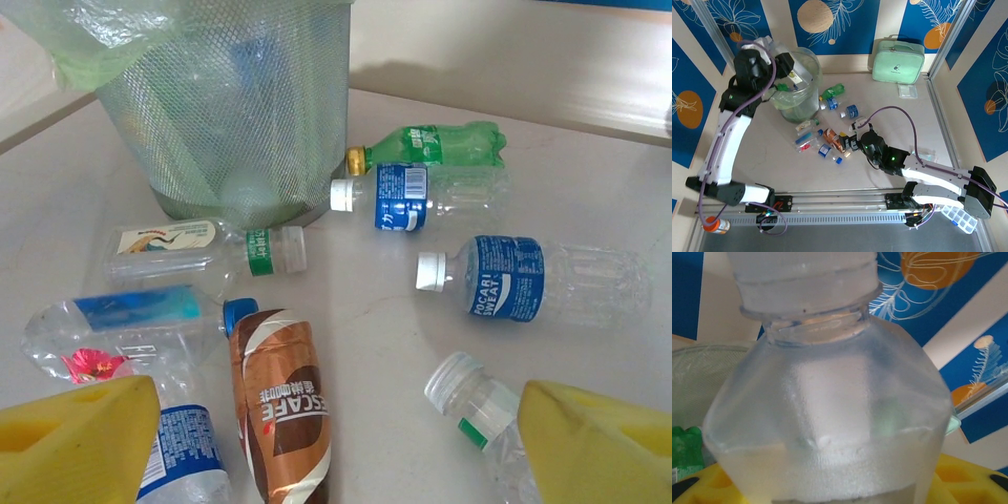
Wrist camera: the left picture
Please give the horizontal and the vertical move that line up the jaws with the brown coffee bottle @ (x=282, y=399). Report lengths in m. left: 0.033; down: 0.112
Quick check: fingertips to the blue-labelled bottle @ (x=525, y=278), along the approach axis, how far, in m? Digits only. 0.183
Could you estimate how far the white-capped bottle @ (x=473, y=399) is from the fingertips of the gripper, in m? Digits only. 0.184
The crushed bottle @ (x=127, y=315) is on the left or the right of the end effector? left
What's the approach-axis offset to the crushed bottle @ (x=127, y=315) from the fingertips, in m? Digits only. 0.178
